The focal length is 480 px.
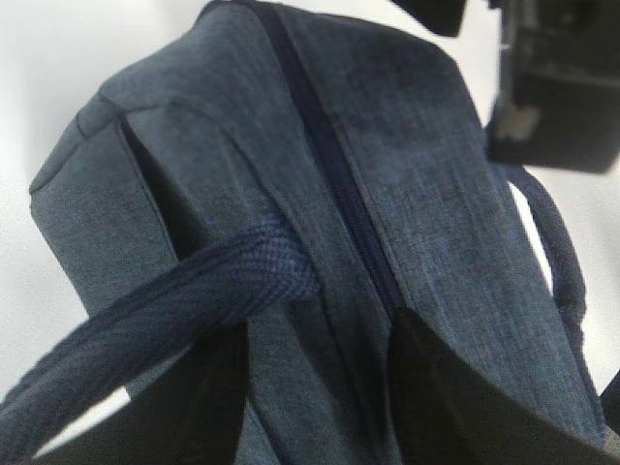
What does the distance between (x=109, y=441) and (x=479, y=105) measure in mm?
384

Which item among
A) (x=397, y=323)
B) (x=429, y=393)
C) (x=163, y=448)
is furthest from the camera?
(x=397, y=323)

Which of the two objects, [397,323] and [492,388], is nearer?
[492,388]

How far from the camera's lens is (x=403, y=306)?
0.117 meters

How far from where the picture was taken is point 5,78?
23.8 centimetres

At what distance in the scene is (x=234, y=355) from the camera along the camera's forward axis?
0.335 ft

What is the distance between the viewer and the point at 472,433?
0.069 meters

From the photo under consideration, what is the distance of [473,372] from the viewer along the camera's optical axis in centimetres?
8.8

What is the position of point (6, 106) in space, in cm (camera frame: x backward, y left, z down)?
(-23.8, 15.0, -5.5)

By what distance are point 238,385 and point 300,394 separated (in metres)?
0.019

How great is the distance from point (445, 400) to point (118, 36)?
0.845 ft

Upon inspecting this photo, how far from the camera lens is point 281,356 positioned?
11.6 centimetres

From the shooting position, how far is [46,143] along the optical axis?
24.6 centimetres

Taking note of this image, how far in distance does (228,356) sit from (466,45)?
0.361m

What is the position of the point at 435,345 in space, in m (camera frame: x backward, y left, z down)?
(-0.097, -0.025, 0.026)

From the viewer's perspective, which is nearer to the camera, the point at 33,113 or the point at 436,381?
the point at 436,381

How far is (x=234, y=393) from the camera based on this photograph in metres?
0.103
